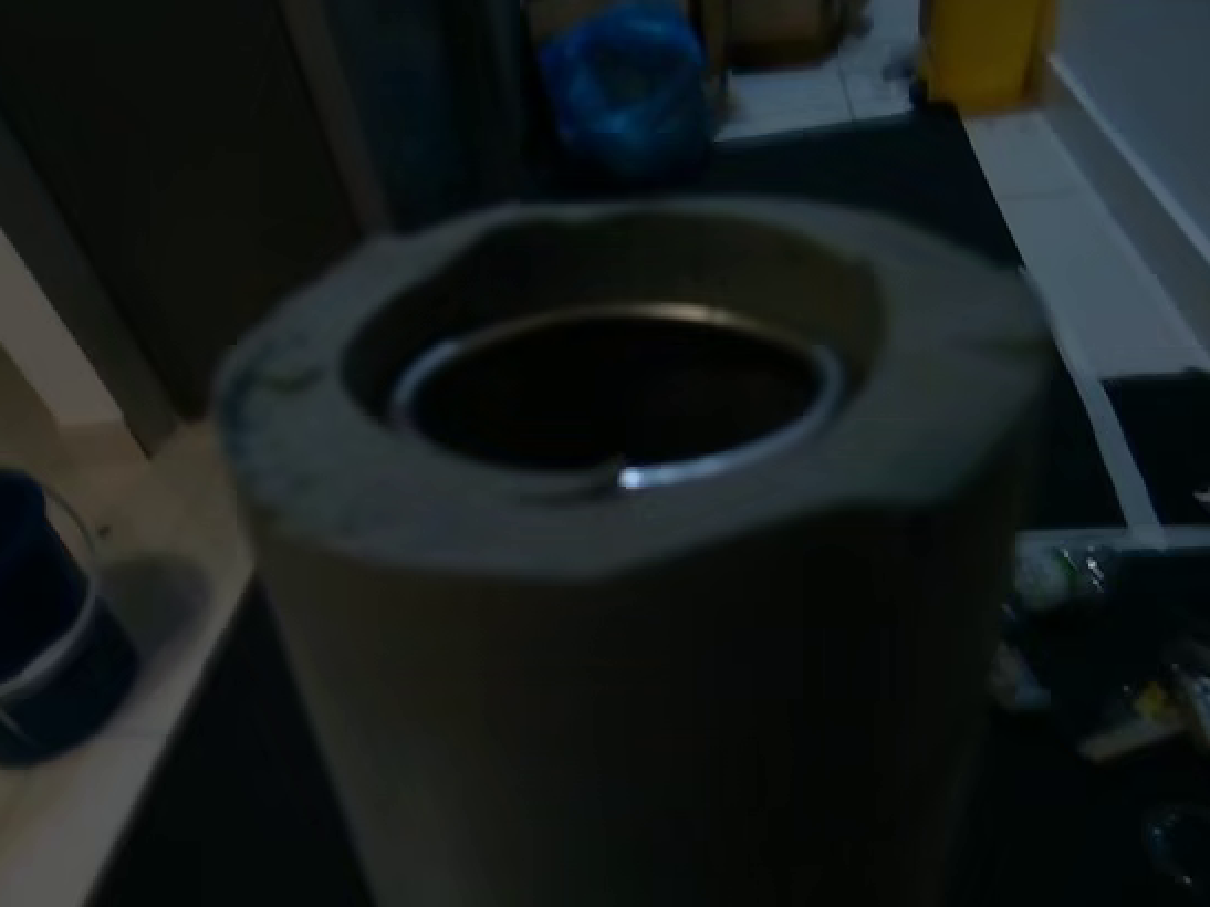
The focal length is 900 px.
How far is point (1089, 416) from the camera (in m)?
1.155
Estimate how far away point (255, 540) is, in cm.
6.7
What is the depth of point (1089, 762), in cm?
83.3
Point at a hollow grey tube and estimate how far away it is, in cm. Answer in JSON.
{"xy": [649, 733], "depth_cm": 6.0}
